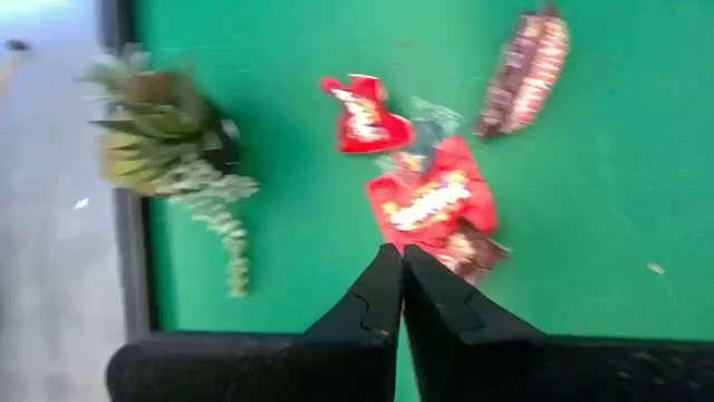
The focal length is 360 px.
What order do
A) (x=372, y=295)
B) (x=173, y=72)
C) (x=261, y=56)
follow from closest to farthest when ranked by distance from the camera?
(x=372, y=295) < (x=173, y=72) < (x=261, y=56)

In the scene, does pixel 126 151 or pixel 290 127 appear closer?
pixel 126 151

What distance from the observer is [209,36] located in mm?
363

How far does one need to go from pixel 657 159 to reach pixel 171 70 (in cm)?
33.3

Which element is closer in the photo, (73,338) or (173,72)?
(173,72)

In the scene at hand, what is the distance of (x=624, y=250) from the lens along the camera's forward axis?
0.749ft

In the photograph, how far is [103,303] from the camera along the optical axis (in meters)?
0.422

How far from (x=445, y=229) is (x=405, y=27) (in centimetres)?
16.3

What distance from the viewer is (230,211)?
0.340 metres

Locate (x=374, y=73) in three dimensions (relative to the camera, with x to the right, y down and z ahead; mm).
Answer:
(12, -107, 295)

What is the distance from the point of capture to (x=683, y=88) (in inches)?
8.63

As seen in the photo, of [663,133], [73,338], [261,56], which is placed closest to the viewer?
[663,133]

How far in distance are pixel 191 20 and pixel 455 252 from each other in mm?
352

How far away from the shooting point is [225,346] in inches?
1.44

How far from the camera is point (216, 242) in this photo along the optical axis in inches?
13.88

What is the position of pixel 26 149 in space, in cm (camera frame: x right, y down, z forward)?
(-45.3, -7.5, 48.5)

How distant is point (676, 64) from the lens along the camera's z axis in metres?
0.221

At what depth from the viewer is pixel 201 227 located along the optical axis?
0.360m

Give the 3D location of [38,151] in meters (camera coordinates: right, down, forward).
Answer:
(-0.427, -0.071, 0.474)

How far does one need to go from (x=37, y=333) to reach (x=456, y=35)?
61.4 cm

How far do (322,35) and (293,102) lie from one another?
0.063 meters

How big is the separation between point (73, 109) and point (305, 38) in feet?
1.110

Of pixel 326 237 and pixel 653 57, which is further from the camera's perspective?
pixel 326 237
